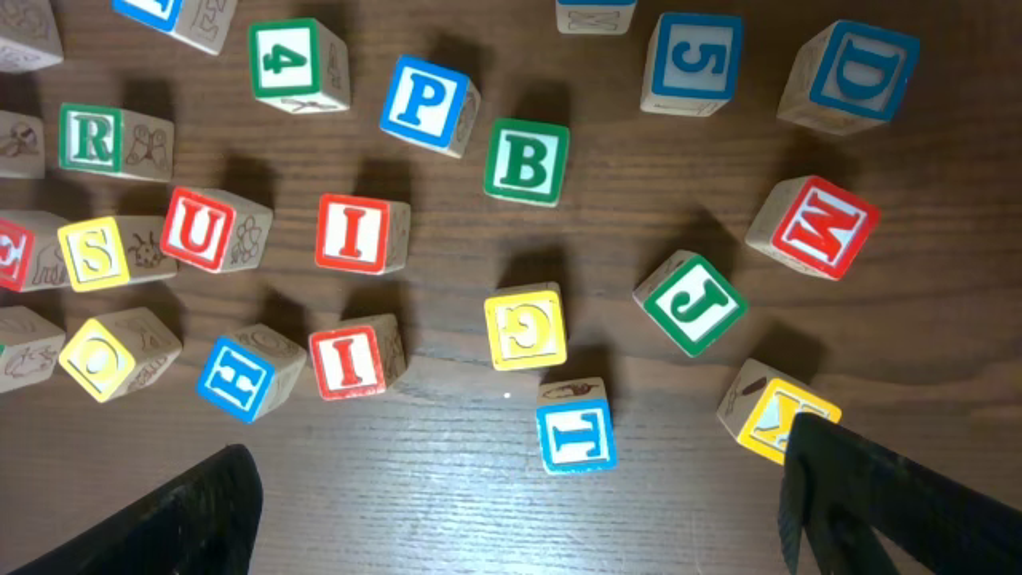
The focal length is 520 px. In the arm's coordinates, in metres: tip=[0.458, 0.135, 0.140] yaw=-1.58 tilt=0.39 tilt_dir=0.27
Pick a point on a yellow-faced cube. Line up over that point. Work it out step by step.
Yellow-faced cube: at (522, 309)
Where the gripper would land: (539, 355)
Error right in the image ≈ -0.007 m
Error up in the image ≈ 0.019 m
Image right, in the arm's axes = (cos(yaw), sin(yaw)) = (cos(-1.58), sin(-1.58)) = (-0.009, -1.000)
Image up, in the arm's axes = (-sin(yaw), cos(yaw)) = (1.000, -0.009)
Move = error right × image right + error up × image up = -0.007 × (-0.009, -1.000) + 0.019 × (1.000, -0.009) = (0.019, 0.007) m
New position = tip + move = (0.458, 0.135) + (0.019, 0.007) = (0.477, 0.142) m
Length of the move = √(0.019² + 0.007²) = 0.02025 m
Lined up before the move (within 0.02 m)? 0.02025 ≥ 0.02, so no
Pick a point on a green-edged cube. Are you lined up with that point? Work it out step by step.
Green-edged cube: at (527, 162)
Where the gripper would land: (539, 355)
Error right in the image ≈ -0.005 m
Error up in the image ≈ 0.077 m
Image right, in the arm's axes = (cos(yaw), sin(yaw)) = (cos(-1.58), sin(-1.58)) = (-0.009, -1.000)
Image up, in the arm's axes = (-sin(yaw), cos(yaw)) = (1.000, -0.009)
Move = error right × image right + error up × image up = -0.005 × (-0.009, -1.000) + 0.077 × (1.000, -0.009) = (0.077, 0.004) m
New position = tip + move = (0.458, 0.135) + (0.077, 0.004) = (0.535, 0.139) m
Length of the move = √(0.077² + 0.004²) = 0.077 m
Lined up (within 0.02 m)? 0.077 ≥ 0.02, so no
